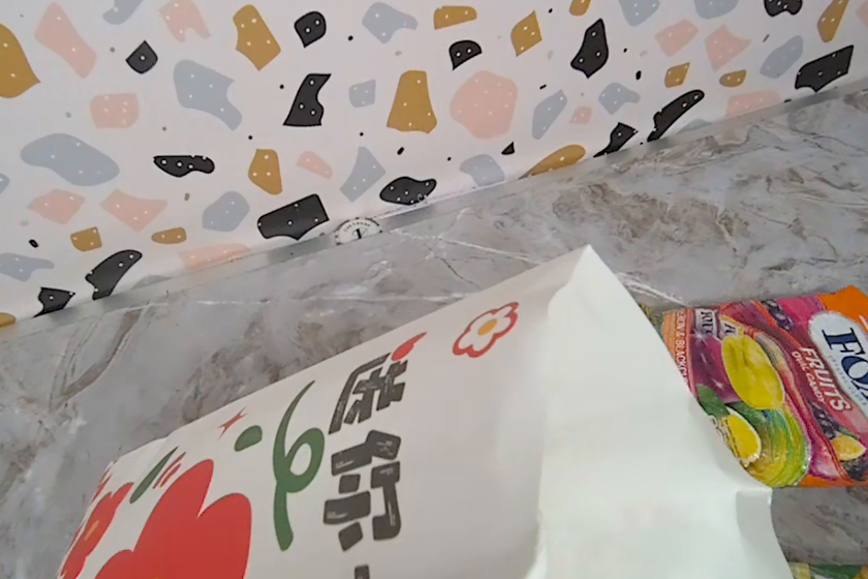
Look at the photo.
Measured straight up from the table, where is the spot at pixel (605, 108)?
About 2.5 centimeters.
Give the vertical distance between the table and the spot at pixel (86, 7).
About 19.3 centimeters.
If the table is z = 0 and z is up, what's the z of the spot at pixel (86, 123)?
About 12.3 centimeters.
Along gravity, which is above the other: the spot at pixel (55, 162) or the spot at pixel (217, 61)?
The spot at pixel (217, 61).
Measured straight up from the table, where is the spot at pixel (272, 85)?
About 11.6 centimeters.
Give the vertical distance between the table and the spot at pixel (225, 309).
About 0.0 centimeters.
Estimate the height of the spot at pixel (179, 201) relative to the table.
About 4.7 centimeters.
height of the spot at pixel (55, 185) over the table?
About 8.6 centimeters.
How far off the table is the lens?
About 37.6 centimeters.
